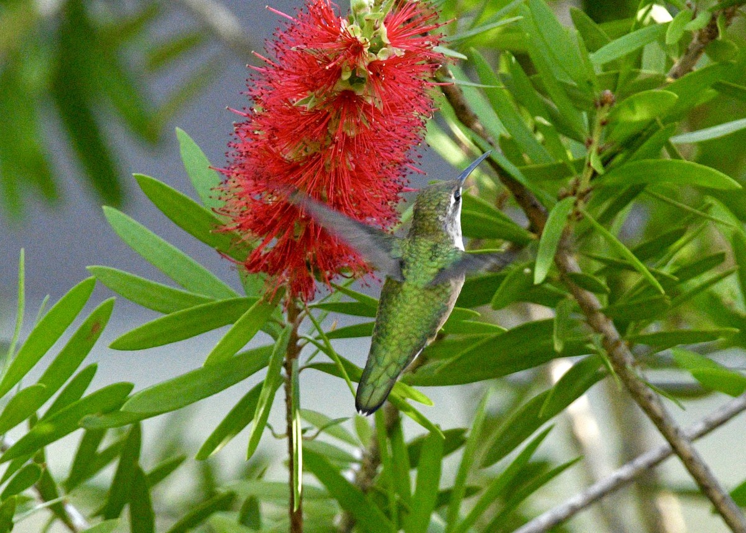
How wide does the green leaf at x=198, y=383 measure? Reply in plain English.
Approximately 0.8 centimetres.
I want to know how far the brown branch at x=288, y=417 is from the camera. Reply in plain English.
I'd say 36.8 centimetres.
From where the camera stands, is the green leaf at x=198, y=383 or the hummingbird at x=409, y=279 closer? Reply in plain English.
The green leaf is closer.
